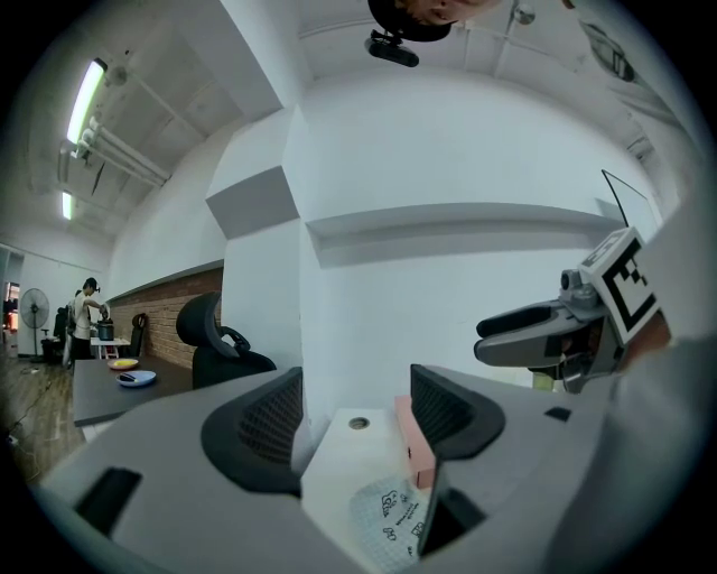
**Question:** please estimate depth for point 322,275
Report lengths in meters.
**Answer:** 0.749 meters

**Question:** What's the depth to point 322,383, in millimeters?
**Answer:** 607 millimeters

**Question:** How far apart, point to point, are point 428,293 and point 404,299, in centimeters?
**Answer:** 10.1 centimeters

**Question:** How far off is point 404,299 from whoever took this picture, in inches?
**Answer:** 26.5 inches

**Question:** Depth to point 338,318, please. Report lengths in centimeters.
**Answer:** 71.0 centimeters

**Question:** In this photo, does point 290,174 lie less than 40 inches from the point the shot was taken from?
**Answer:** yes

